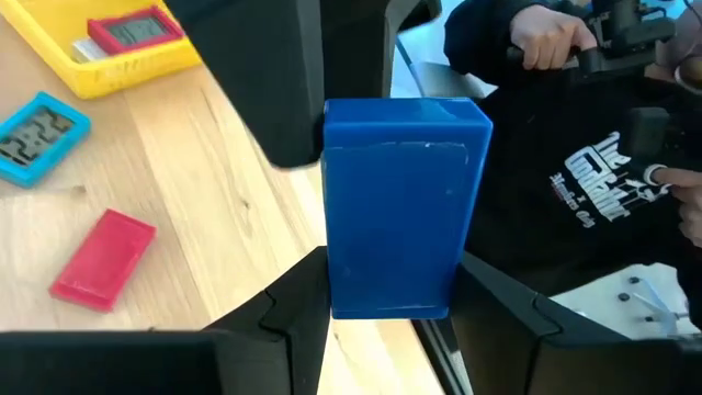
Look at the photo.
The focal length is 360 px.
Depth estimate for the spot at pixel (71, 126), please. Use millimeters. A rough figure will do. Leave out the unit. -> 253
Which is nearest the camera out of the spot at pixel (399, 342) and the blue block at (405, 205)? -> blue block at (405, 205)
The spot at pixel (454, 150) and the blue block at (405, 205): distance (millimeters)? A rough figure will do. Leave out the unit. -> 16
